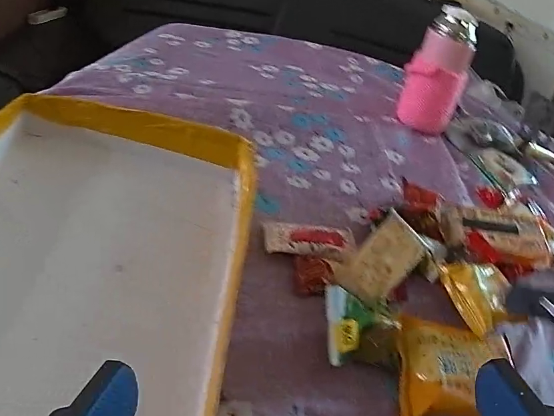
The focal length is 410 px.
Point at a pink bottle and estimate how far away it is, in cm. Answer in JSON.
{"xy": [438, 70], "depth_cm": 49.5}
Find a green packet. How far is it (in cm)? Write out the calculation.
Position in the image: (360, 332)
Opposite edges: (328, 326), (399, 327)
Apparent span = sqrt((399 - 328)**2 + (327 - 326)**2) = 71 px
True span ~ 4.3 cm
Distance = focal length * true span / apparent span = 410 * 4.3 / 71 = 24.8 cm
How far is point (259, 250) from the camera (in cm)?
30.4
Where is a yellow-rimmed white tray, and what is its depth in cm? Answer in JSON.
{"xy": [79, 236], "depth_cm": 25.6}
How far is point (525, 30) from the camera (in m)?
1.548
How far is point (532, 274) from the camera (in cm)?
37.9
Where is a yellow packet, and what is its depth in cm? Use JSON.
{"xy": [442, 360], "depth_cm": 24.7}
